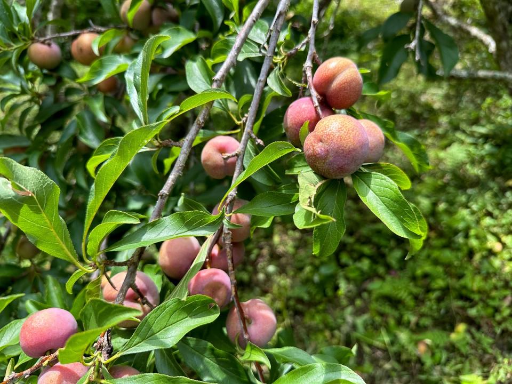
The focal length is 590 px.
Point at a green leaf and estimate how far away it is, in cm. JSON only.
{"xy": [117, 168], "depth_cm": 36.5}
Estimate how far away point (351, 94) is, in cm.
41.1
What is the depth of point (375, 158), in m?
0.420
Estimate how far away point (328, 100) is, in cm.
42.3
